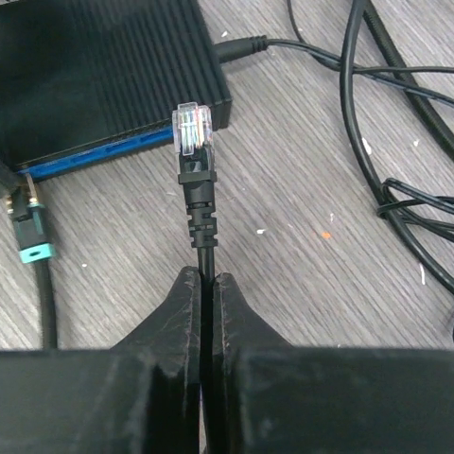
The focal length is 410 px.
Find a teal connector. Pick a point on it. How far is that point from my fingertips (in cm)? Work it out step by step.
Where the fingertips would meet: pixel (208, 281), depth ≈ 14.9 cm
Teal connector: pixel (43, 251), depth ≈ 15.8 cm
Ahead = object depth - fingertip depth = 15.8 - 14.9 = 0.9 cm
Right of the fingertips ≈ -6.4 cm
Down from the fingertips ≈ -1.1 cm
Distance = √(ahead² + right² + down²) = √(0.9² + (-6.4)² + (-1.1)²) = 6.6 cm
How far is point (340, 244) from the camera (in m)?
0.184
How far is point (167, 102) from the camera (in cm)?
15.9
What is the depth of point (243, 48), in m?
0.176
